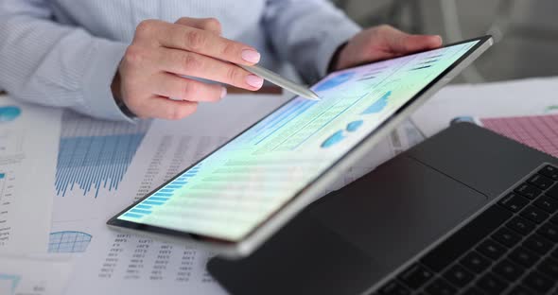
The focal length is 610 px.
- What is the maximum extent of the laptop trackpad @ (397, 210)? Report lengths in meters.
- 0.124 meters
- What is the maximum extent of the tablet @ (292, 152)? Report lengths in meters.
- 0.283 meters
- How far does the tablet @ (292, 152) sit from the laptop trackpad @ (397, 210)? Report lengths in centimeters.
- 10.2 centimeters
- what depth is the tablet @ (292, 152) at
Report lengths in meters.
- 0.403 meters
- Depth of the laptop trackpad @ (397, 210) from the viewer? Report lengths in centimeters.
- 45.1 centimeters
